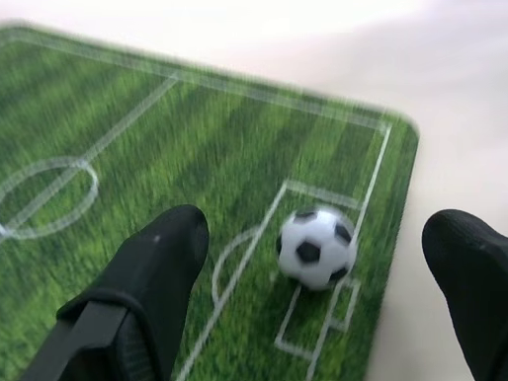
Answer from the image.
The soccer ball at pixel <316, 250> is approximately 2.4 centimeters in width.
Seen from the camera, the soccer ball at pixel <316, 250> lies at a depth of 11.5 centimeters.
